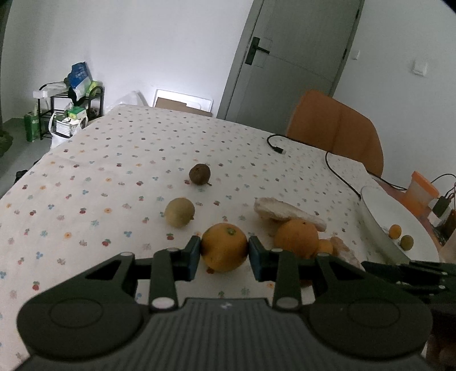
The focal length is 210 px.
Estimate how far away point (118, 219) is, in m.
0.17
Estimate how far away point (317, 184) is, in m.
0.35
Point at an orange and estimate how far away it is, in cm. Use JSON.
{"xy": [224, 247], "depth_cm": 13.5}
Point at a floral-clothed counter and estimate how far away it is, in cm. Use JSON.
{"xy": [114, 160], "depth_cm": 24.1}
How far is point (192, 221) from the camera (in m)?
0.20
